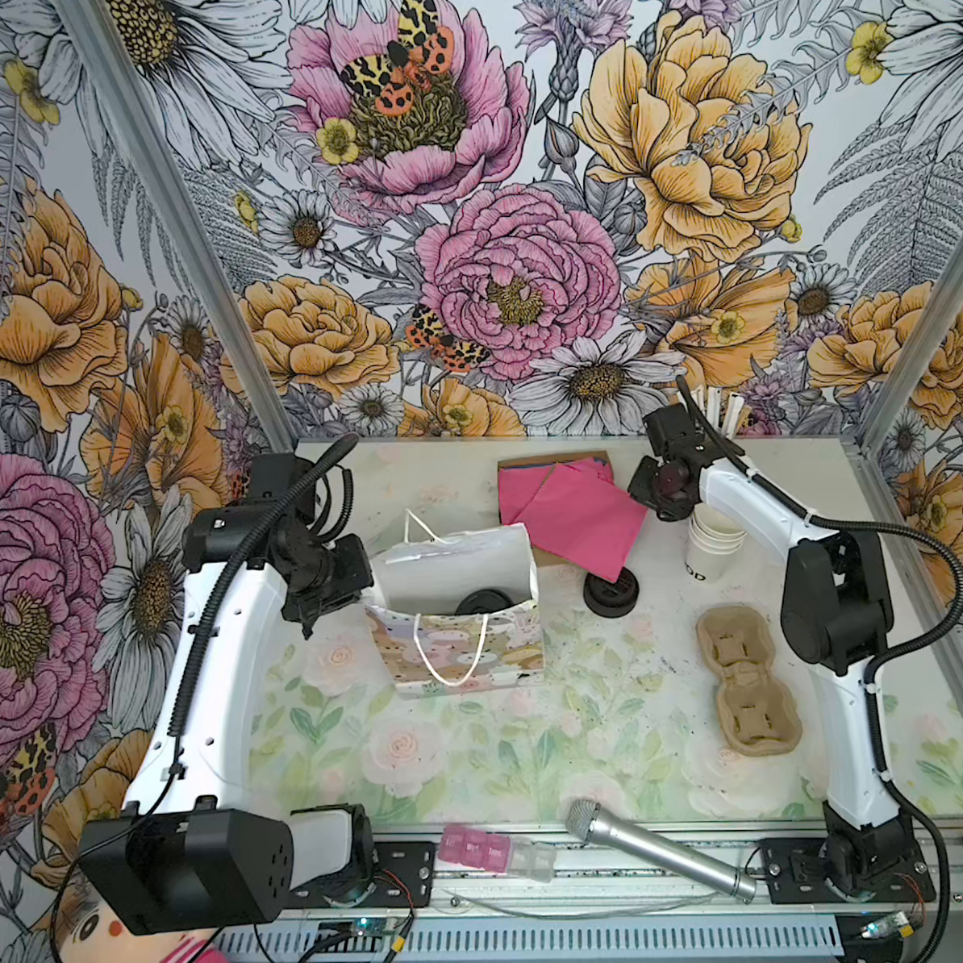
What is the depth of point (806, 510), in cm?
62.4
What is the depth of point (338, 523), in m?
0.641
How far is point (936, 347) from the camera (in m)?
1.065
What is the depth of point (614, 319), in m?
1.064
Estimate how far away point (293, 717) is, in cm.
87.8
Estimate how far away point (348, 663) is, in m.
0.934
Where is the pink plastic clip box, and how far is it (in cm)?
(474, 848), 75.6 cm
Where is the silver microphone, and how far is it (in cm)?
(586, 819), 75.8 cm
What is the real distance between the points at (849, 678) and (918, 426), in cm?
70.7
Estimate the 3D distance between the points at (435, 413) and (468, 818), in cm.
73.8
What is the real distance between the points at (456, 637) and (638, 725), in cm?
31.6
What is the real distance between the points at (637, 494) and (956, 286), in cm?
61.9
